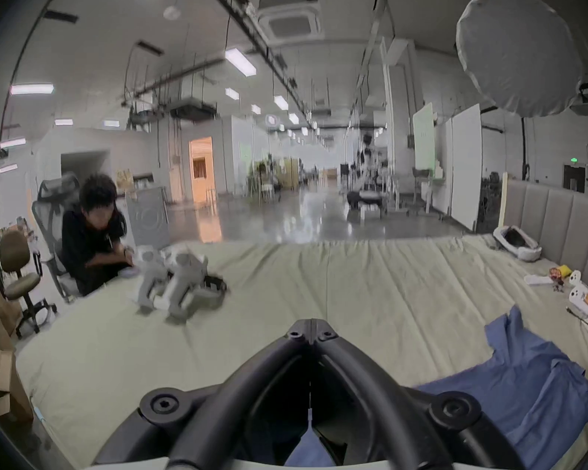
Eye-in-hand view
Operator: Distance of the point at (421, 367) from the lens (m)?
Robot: 0.29
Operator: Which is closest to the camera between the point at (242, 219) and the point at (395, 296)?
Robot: point at (395, 296)
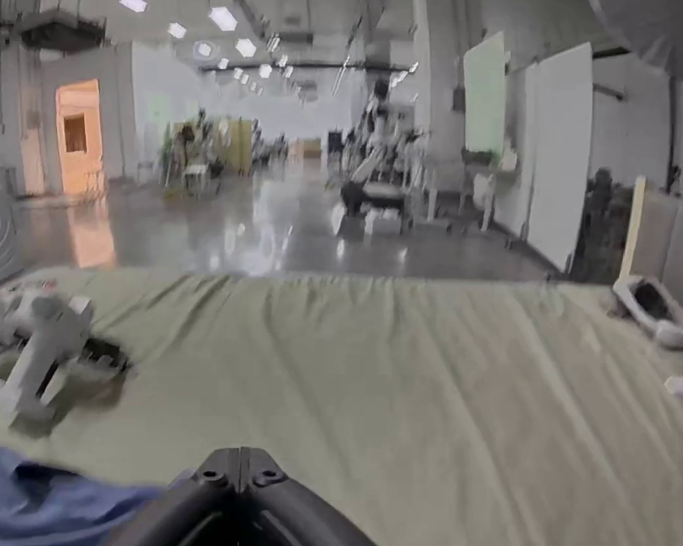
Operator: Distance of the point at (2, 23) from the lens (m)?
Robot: 3.46
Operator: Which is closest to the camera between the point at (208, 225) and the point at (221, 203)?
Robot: point at (208, 225)
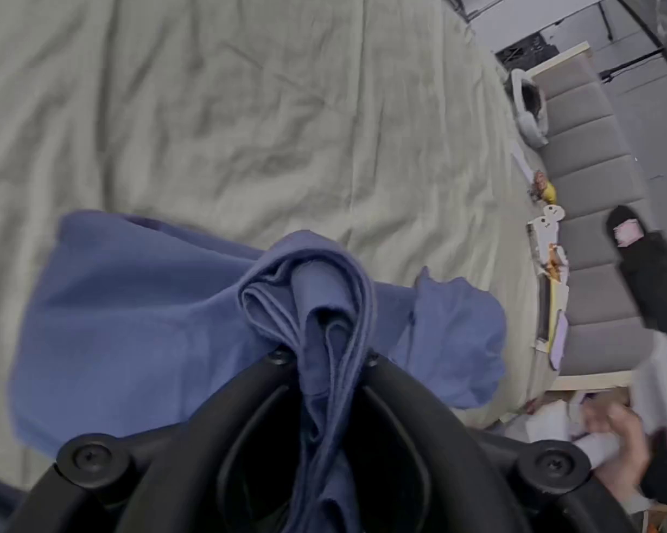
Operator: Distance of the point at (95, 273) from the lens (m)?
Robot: 0.13
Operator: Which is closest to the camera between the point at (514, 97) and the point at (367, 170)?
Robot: point at (367, 170)
